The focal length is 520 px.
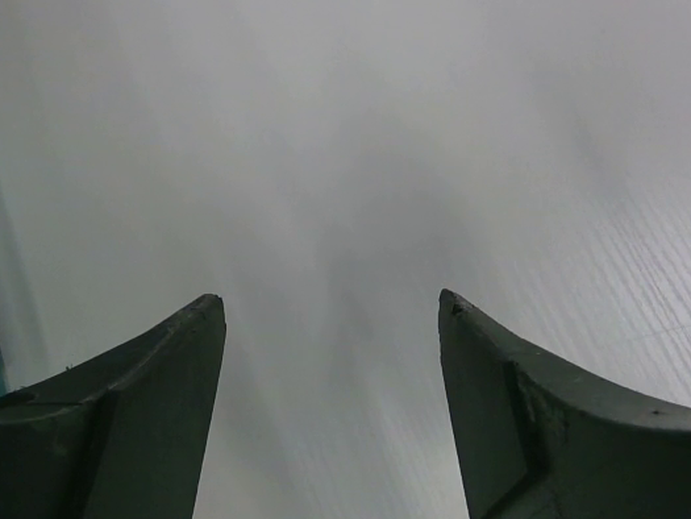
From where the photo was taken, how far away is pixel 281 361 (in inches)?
8.53

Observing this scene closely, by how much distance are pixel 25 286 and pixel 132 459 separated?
0.641 feet

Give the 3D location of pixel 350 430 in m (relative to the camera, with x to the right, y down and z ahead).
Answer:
(0.002, 0.069, 0.210)

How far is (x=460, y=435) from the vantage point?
0.125 metres

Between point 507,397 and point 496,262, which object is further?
point 496,262

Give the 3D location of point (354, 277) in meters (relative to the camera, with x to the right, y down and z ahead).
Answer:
(0.004, 0.007, 0.216)

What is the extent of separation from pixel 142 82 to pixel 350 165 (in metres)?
0.111

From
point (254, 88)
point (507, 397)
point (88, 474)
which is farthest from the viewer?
point (254, 88)

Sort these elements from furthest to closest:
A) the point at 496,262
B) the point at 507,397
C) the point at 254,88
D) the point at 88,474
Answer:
the point at 254,88
the point at 496,262
the point at 507,397
the point at 88,474

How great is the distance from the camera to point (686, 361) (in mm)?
196

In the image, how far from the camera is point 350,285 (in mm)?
216

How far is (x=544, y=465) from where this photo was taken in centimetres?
7.5

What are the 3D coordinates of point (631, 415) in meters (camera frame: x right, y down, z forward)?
(0.035, 0.019, 0.065)

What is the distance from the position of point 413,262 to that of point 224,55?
0.131 meters

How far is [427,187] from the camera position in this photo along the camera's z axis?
21.6 cm

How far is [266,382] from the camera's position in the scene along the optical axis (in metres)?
0.217

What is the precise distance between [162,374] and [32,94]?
0.732ft

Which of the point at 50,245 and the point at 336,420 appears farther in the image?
the point at 50,245

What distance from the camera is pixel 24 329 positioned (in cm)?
23.5

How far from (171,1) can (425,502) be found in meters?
0.252

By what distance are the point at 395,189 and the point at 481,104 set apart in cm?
5.1

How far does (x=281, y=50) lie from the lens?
0.232m
